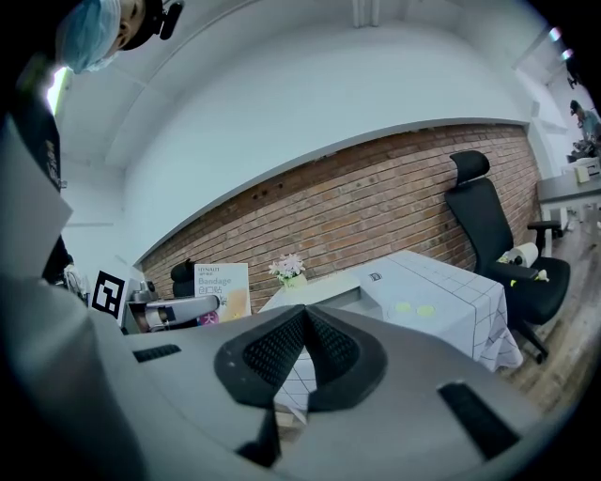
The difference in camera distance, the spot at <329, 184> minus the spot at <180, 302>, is 66 centimeters.
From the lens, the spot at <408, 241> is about 73 centimeters away.
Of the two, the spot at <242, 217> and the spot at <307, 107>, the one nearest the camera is the spot at <307, 107>.
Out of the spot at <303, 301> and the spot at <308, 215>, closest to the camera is the spot at <303, 301>.
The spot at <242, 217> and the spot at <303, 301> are 76 centimeters apart.
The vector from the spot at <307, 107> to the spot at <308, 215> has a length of 67 centimeters.
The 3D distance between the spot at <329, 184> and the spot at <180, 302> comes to 85 centimeters.
